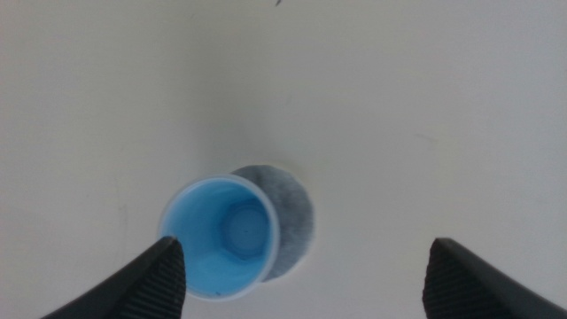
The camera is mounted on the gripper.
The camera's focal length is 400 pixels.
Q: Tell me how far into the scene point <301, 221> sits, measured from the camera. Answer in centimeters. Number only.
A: 29.2
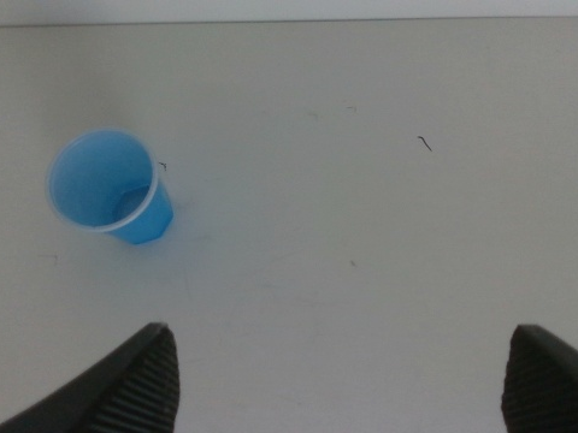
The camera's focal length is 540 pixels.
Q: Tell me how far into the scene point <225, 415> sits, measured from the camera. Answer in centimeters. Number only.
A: 37.5
